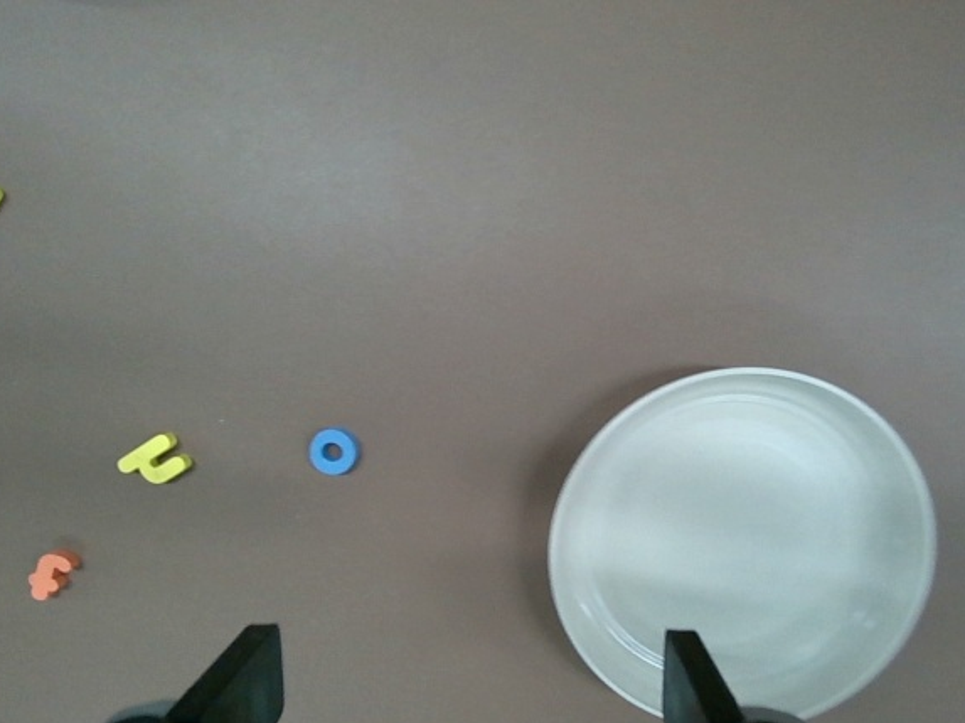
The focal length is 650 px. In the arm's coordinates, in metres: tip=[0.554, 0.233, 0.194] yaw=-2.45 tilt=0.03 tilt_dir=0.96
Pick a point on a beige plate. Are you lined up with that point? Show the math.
Beige plate: at (745, 531)
Where the gripper would land: (508, 470)
Gap right in the image: about 0.130 m
Gap up in the image: about -0.035 m
Image right, in the arm's axes = (cos(yaw), sin(yaw)) = (cos(-2.45), sin(-2.45)) = (-0.770, -0.638)
Image up, in the arm's axes = (-sin(yaw), cos(yaw)) = (0.638, -0.770)
Move = gap right * image right + gap up * image up = 0.130 * (-0.770, -0.638) + (-0.035) * (0.638, -0.770) = (-0.122, -0.056) m
Goal = tip + move = (0.554, 0.233) + (-0.122, -0.056) = (0.432, 0.177) m
Distance to move = sqrt((-0.122)^2 + (-0.056)^2) = 0.134 m
Lined up (within 0.02 m)? 0.134 >= 0.02, so no
